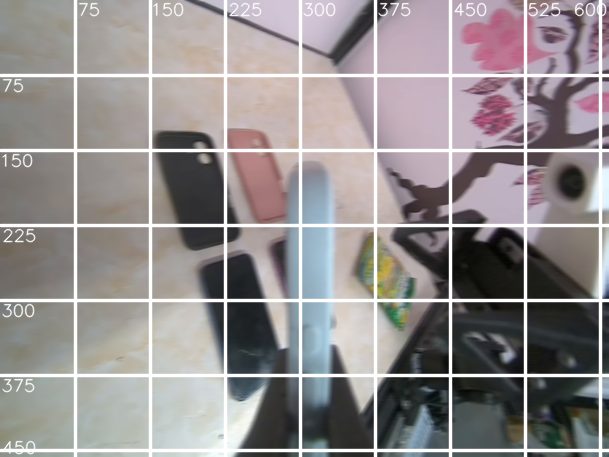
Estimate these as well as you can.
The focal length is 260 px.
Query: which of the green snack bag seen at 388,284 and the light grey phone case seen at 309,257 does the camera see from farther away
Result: The green snack bag.
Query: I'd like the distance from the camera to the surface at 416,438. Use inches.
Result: 18 inches.
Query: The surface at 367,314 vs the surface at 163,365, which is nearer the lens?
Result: The surface at 163,365.
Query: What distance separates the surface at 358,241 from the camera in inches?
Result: 21 inches.
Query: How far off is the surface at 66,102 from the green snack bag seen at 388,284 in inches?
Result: 21 inches.
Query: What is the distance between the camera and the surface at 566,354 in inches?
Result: 6 inches.
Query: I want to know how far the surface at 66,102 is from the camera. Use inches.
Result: 11 inches.
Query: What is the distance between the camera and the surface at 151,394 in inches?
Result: 10 inches.
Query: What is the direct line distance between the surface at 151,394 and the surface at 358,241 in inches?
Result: 16 inches.
